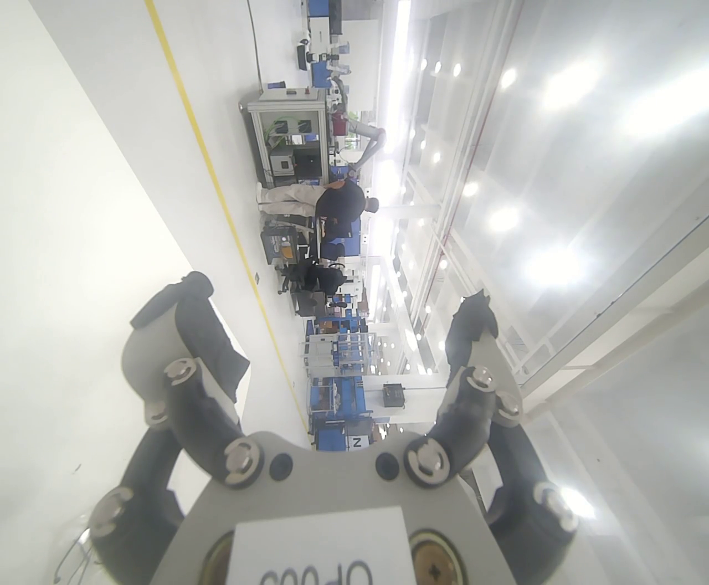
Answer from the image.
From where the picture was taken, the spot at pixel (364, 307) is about 255 inches away.
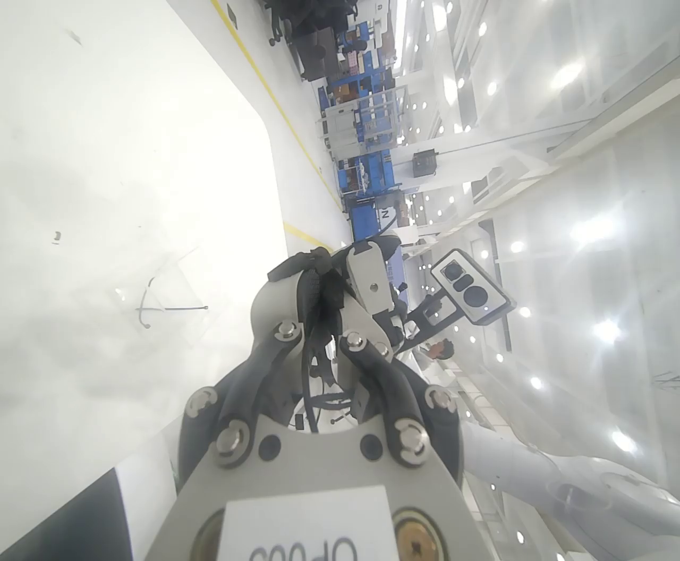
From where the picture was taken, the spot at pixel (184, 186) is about 14 inches away.
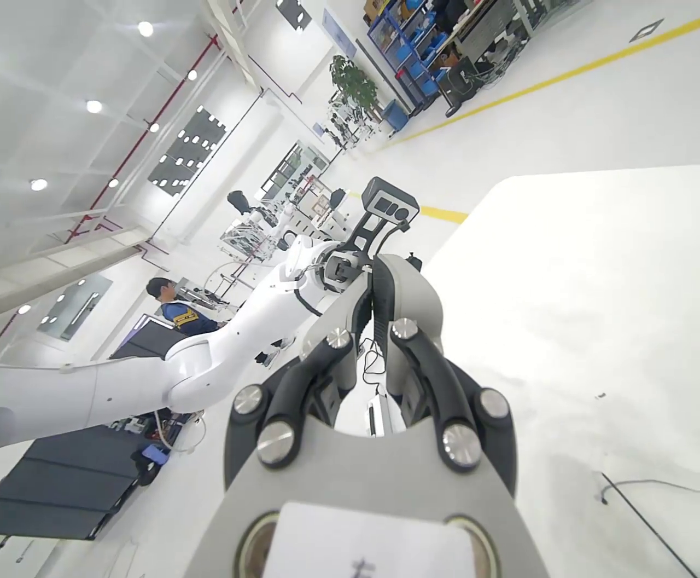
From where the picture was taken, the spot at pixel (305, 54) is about 214 inches away.
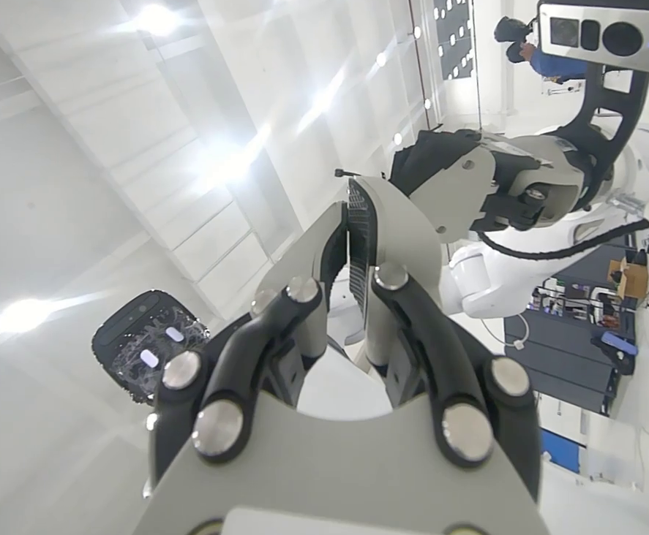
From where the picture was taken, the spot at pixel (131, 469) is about 180 inches away.
